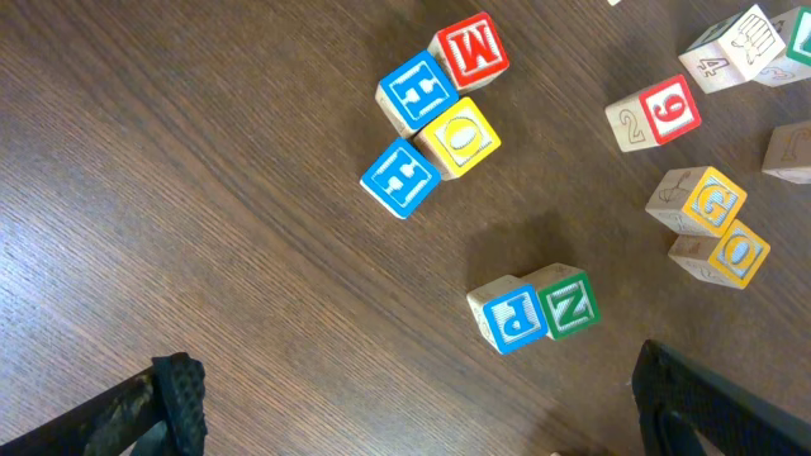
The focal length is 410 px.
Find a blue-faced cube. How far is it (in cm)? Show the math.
Pixel: (415, 95)
Edge pixels: (397, 69), (433, 119)
Size in pixels = √((433 − 397)² + (119 − 69)²) = 62 px
Actual size ≈ 3.0 cm
Distance from the camera = focal length × actual size / size in pixels = 410 × 3.0 / 62 = 19.8 cm
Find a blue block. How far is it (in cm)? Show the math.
Pixel: (513, 312)
Edge pixels: (505, 295), (527, 343)
Size in pixels = √((527 − 505)² + (343 − 295)²) = 53 px
Actual size ≈ 2.9 cm
Distance from the camera = focal length × actual size / size in pixels = 410 × 2.9 / 53 = 22.4 cm
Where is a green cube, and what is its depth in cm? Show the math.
Pixel: (561, 284)
Edge pixels: (551, 266), (578, 330)
Size in pixels = √((578 − 551)² + (330 − 266)²) = 69 px
Actual size ≈ 3.8 cm
Distance from the camera = focal length × actual size / size in pixels = 410 × 3.8 / 69 = 22.6 cm
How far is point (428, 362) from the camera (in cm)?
24.3
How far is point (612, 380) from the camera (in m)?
0.260
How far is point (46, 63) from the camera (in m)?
0.208
